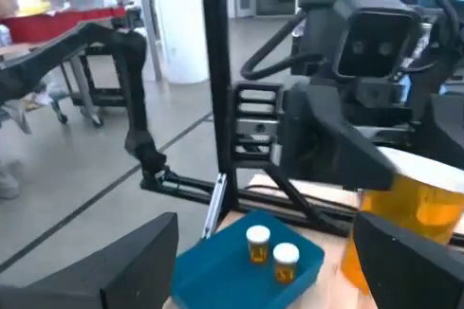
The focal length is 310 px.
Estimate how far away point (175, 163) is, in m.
2.713
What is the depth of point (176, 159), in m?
2.779
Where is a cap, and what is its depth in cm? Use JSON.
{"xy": [286, 252], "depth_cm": 56.8}
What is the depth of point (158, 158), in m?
0.850
